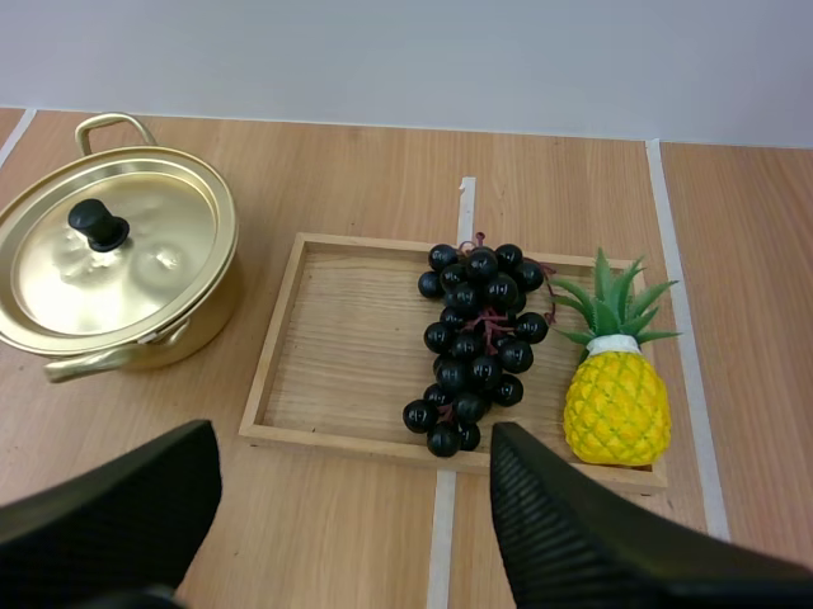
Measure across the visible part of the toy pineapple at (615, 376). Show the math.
Actual size: about 11.8 cm
Opposite edges: (613, 273), (617, 463)
Size in the image = sqrt((617 - 613)^2 + (463 - 273)^2) = 190 px
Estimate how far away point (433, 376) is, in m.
0.340
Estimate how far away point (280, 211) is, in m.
0.427
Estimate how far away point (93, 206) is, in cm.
30.1
